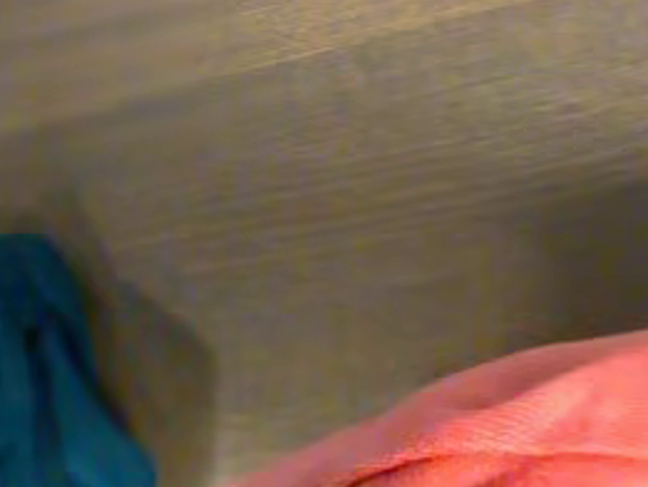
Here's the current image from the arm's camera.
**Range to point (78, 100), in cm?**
45.1 cm, roughly.

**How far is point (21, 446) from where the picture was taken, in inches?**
Estimated at 14.6 in.

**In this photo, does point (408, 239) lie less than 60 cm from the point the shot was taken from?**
yes

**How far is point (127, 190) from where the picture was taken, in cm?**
Point (127, 190) sits about 43.4 cm away.

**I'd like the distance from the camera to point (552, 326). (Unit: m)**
0.369 m.

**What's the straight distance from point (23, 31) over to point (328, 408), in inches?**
roughly 10.9 in

